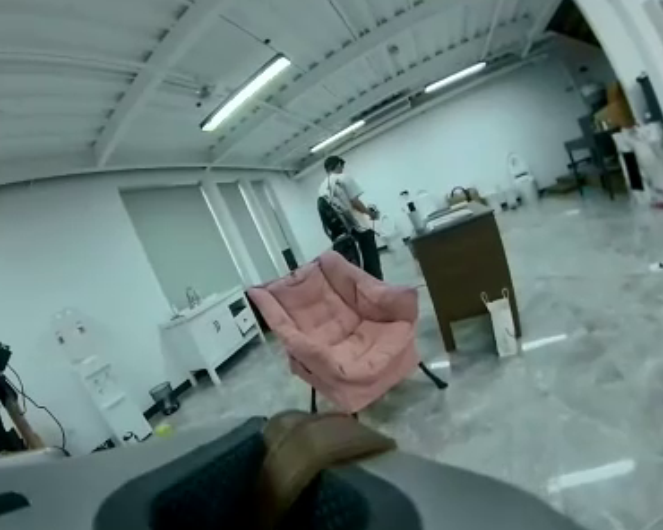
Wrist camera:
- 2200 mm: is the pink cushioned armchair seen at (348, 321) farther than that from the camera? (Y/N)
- N
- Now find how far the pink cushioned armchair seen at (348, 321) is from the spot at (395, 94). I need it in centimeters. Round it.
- My estimate is 465 cm.
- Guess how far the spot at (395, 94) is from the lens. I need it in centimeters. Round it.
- About 453 cm from the camera.
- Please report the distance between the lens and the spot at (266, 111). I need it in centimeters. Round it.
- The camera is 335 cm from the spot at (266, 111).
